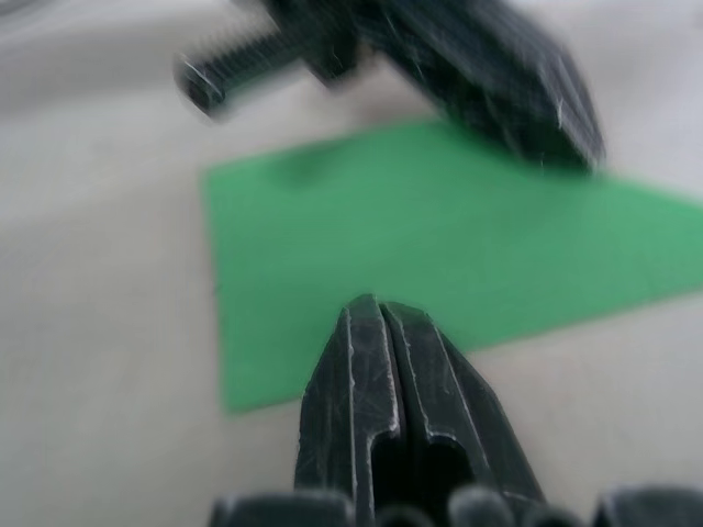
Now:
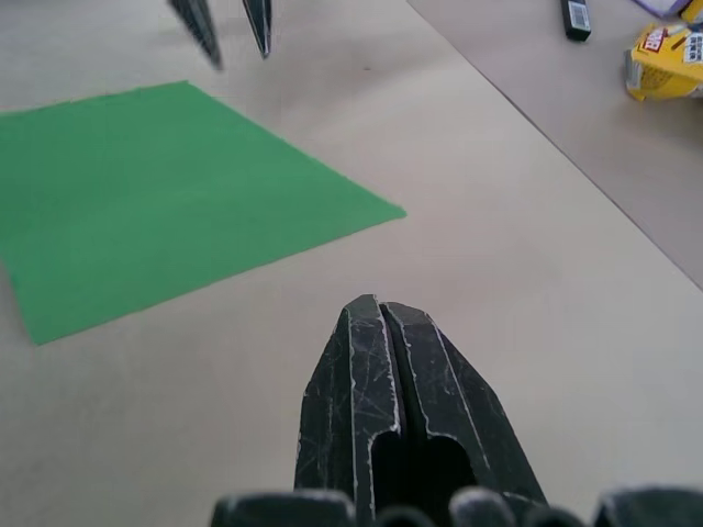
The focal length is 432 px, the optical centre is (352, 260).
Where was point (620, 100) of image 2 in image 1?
out of view
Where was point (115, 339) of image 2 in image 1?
hidden
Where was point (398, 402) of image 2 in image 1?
on the gripper
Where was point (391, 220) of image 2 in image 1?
out of view
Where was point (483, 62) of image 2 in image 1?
out of view
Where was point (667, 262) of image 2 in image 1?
out of view
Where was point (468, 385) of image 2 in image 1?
on the gripper
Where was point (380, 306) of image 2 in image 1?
on the gripper
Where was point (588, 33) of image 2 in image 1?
out of view
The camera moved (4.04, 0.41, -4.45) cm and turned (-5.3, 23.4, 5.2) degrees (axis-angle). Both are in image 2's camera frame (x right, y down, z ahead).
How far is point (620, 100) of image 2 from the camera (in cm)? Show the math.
In image 1: out of view, so can't triangulate
Depth ~ 25.5 cm
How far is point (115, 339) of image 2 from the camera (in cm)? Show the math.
In image 1: hidden, so can't triangulate
Depth ~ 15.1 cm
